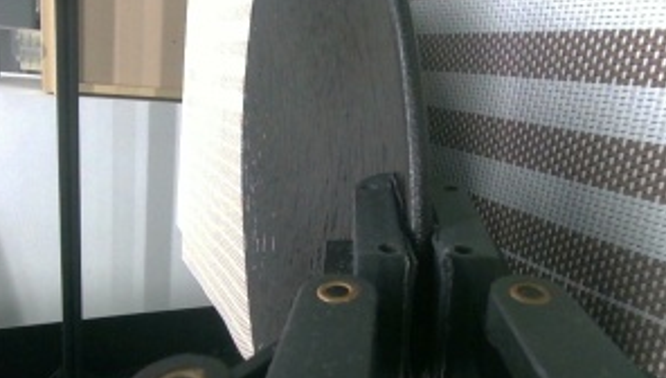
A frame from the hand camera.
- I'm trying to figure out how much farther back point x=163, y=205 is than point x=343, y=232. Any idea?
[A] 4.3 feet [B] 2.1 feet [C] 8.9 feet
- [A] 4.3 feet
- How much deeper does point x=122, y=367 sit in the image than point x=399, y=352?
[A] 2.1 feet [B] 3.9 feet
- [B] 3.9 feet
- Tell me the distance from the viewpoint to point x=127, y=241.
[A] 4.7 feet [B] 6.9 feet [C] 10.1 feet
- [A] 4.7 feet
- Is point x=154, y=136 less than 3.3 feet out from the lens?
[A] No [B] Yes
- [A] No
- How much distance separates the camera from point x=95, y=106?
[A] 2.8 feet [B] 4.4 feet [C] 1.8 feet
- [B] 4.4 feet
